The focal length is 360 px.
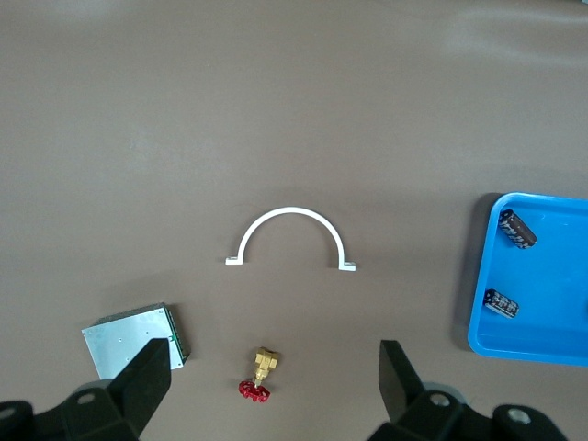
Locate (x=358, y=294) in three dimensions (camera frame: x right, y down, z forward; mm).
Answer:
(100, 113, 574)

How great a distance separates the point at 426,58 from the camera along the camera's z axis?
0.532m

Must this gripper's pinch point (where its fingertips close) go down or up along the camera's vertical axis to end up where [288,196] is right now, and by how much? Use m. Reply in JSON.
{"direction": "up", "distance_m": 0.106}

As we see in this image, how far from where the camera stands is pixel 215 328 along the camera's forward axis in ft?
1.886

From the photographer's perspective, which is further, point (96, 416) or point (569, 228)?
point (569, 228)

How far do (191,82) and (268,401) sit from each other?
0.523 m

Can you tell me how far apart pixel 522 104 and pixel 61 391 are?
0.869 metres

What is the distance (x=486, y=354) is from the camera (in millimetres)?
558

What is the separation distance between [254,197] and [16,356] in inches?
18.24

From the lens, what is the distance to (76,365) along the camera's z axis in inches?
22.68

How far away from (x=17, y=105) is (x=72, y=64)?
0.332 ft

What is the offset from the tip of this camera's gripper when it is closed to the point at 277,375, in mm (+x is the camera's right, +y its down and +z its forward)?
(-21, 187, 423)

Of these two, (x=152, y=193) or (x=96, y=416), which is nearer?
(x=96, y=416)

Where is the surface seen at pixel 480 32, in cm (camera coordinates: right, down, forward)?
(27.6, -28.8, 53.0)

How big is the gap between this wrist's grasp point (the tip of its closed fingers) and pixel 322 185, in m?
0.409

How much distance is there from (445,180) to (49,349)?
689mm

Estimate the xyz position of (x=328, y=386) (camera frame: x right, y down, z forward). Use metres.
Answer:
(0.053, 0.270, 0.593)

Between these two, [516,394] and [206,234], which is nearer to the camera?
[206,234]

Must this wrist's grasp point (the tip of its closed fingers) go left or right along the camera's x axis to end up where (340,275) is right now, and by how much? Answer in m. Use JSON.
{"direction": "right", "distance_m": 0.080}

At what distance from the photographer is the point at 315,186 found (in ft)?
1.806

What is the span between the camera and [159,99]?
1.733ft

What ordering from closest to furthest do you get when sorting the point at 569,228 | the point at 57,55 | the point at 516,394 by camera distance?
the point at 57,55, the point at 569,228, the point at 516,394

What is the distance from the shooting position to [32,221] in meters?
0.545

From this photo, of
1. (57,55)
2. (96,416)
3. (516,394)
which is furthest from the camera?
(516,394)

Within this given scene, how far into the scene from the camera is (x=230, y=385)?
588 mm

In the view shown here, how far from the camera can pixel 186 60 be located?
0.523 m

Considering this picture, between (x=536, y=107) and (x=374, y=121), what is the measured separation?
0.828 feet
